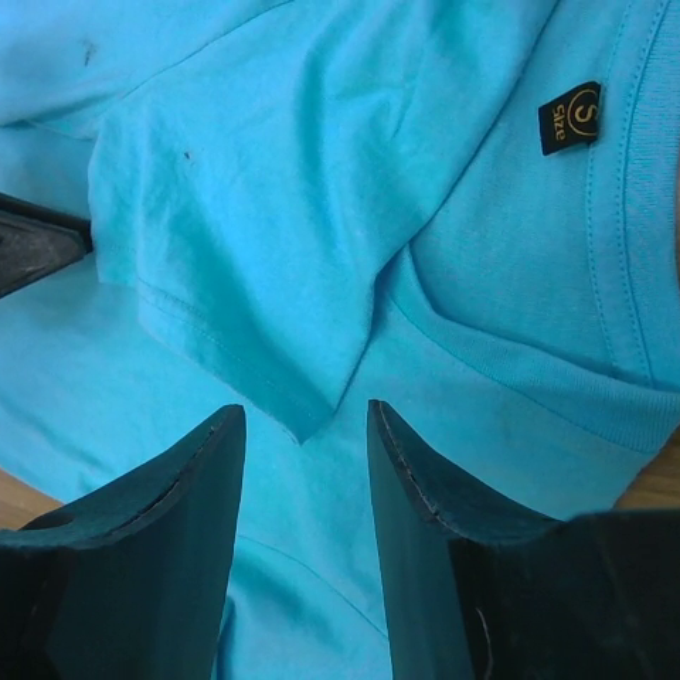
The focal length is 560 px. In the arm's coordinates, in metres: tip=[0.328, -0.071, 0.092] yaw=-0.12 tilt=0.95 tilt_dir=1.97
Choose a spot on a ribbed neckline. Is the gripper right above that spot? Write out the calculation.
Ribbed neckline: pixel (641, 269)
Spot straight below the gripper: (414, 383)
Gap right in the image ≈ 0.071 m
Gap up in the image ≈ 0.038 m
Image right, in the arm's axes = (cos(yaw), sin(yaw)) = (cos(-0.12), sin(-0.12)) = (0.993, -0.120)
Image up, in the arm's axes = (-sin(yaw), cos(yaw)) = (0.120, 0.993)
Move = gap right * image right + gap up * image up = 0.071 * (0.993, -0.120) + 0.038 * (0.120, 0.993) = (0.075, 0.029) m
Target = tip + move = (0.328, -0.071) + (0.075, 0.029) = (0.403, -0.042) m
Length of the move = sqrt(0.075^2 + 0.029^2) = 0.080 m
Lined up (within 0.02 m)? 0.080 >= 0.02, so no
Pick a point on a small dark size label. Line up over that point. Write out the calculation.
Small dark size label: pixel (571, 116)
Spot straight below the gripper: (414, 383)
Gap right in the image ≈ 0.054 m
Gap up in the image ≈ 0.081 m
Image right, in the arm's axes = (cos(yaw), sin(yaw)) = (cos(-0.12), sin(-0.12)) = (0.993, -0.120)
Image up, in the arm's axes = (-sin(yaw), cos(yaw)) = (0.120, 0.993)
Move = gap right * image right + gap up * image up = 0.054 * (0.993, -0.120) + 0.081 * (0.120, 0.993) = (0.063, 0.074) m
Target = tip + move = (0.328, -0.071) + (0.063, 0.074) = (0.391, 0.003) m
Length of the move = sqrt(0.063^2 + 0.074^2) = 0.097 m
Lined up before moving (within 0.02 m)? 0.097 >= 0.02, so no
